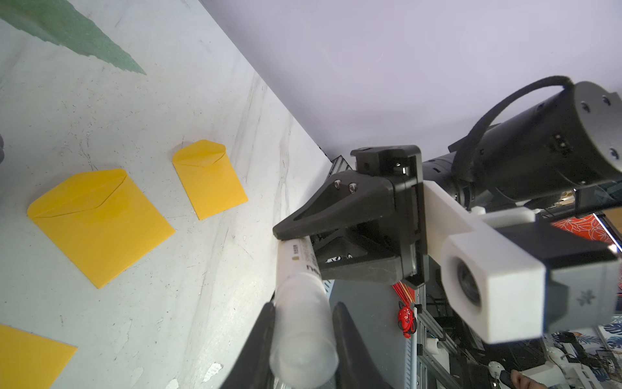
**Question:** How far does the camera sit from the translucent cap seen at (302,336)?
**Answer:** 7.0 centimeters.

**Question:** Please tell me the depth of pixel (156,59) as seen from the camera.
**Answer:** 44.4 centimeters.

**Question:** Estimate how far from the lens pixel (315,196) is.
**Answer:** 18.3 centimeters.

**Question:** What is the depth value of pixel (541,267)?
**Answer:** 7.7 centimeters.

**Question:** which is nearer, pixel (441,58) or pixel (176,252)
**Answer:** Pixel (176,252).

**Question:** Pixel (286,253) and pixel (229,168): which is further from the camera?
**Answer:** Pixel (229,168).

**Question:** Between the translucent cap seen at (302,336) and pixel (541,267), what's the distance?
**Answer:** 8.6 centimeters.

